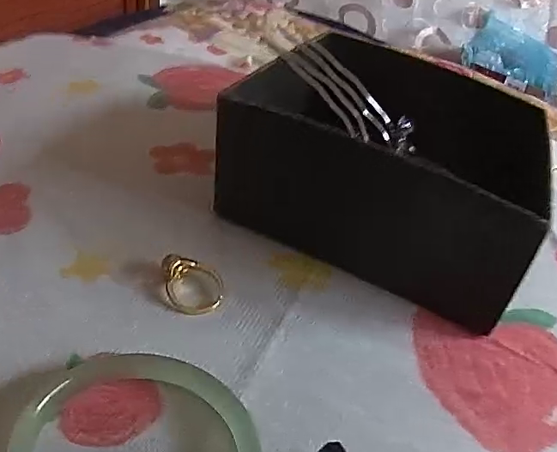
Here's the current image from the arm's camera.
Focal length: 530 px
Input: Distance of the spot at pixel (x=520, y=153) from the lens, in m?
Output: About 0.255 m.
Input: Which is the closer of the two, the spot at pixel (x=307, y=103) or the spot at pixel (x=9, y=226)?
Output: The spot at pixel (x=9, y=226).
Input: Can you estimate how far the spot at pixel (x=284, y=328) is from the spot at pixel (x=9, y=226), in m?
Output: About 0.124 m.
